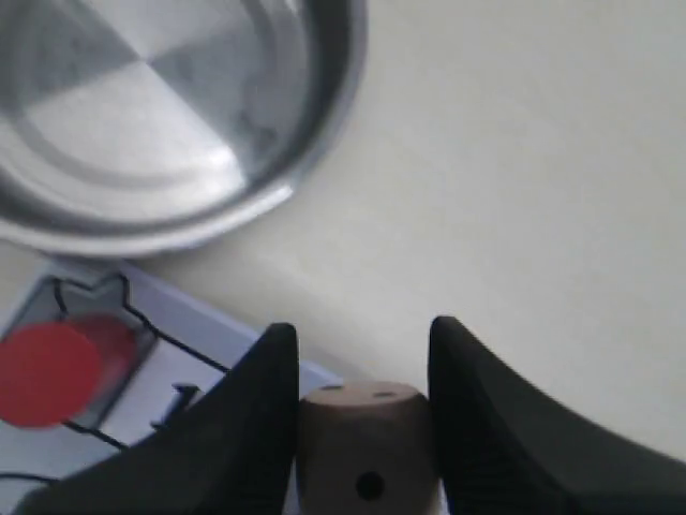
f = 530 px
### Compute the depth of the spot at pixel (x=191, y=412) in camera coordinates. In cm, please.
~8.0 cm

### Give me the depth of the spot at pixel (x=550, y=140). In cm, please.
~26.8 cm

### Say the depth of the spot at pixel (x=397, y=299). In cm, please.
~24.5 cm

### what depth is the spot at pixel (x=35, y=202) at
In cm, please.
~21.7 cm

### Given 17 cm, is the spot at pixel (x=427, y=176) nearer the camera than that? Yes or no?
No

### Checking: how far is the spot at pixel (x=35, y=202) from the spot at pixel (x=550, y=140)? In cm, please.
~23.8 cm

